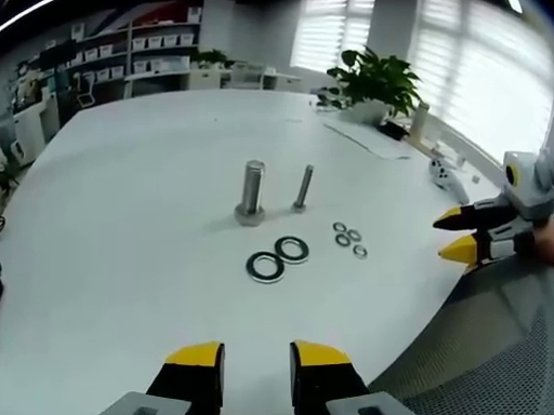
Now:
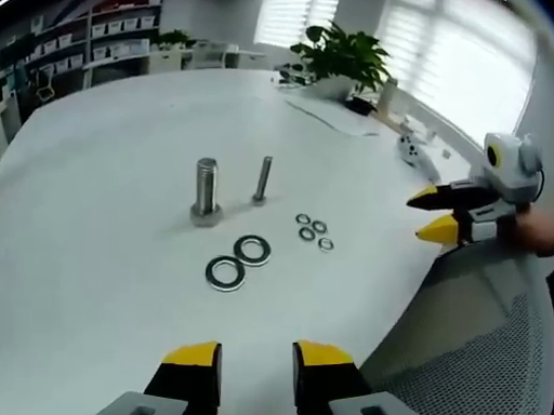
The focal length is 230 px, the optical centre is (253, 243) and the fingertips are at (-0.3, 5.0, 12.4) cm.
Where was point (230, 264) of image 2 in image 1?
[270, 260]
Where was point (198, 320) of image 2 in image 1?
[236, 308]
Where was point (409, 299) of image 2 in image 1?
[433, 313]
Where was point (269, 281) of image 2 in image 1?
[306, 279]
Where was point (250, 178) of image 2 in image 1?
[291, 188]
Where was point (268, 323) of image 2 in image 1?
[303, 317]
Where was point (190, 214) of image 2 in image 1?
[235, 213]
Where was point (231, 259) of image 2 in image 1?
[271, 256]
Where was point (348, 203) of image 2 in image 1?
[382, 218]
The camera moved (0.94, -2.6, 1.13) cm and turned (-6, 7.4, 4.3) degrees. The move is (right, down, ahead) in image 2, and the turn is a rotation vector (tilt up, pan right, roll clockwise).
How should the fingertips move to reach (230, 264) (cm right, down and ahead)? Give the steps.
Match in image 1: (270, 260)
Lens distortion: small
Corrected for the turn = (270, 260) rotated by (6, -7.4, -4.3) degrees = (241, 236)
Disparity in y = 236 - 264 = -28 px
Pixels from centre = 236 - 243 = -7 px
Depth = (focal length × move down - pixels from centre × move ahead) / disparity = (230 × (-2.6) - (-7) × 1.13) / (-28) = (-598 - (-7.91)) / (-28) = -590.09 / (-28) = 21.1 cm
Right of the camera = (x - centre x) × depth / focal length = (230 - 253) × 21.1 / 230 = -2.1 cm
Down from the camera = (y - centre y) × depth / focal length = (264 - 243) × 21.1 / 230 = 1.9 cm
Offset = (right, down, depth) - fingertips = (-2.1, 1.9, 21.1) - (-0.3, 5.0, 12.4) = (-1.8, -3.1, 8.7) cm
Would the fingertips close on that exact spot? no
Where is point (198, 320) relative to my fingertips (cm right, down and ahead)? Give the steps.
Match in image 1: (236, 308)
Lens distortion: too large to triangulate
Depth ≈ 17.2 cm
Right of the camera ≈ -4.4 cm
Down from the camera ≈ 6.2 cm
Offset = (right, down, depth) - fingertips = (-4.4, 6.2, 17.2) - (-0.3, 5.0, 12.4) = (-4.1, 1.2, 4.8) cm
Would the fingertips close on that exact spot? no
